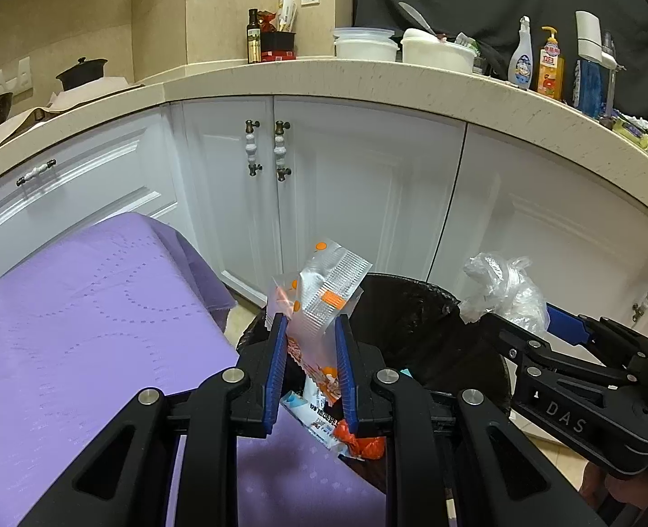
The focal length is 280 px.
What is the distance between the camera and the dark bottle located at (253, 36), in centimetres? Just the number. 67.6
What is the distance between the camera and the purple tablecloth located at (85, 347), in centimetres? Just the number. 14.8
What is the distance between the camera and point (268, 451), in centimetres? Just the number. 12.1
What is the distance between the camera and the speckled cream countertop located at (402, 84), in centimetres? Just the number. 29.6
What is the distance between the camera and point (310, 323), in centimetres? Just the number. 12.3
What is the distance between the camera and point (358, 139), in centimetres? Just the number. 40.8
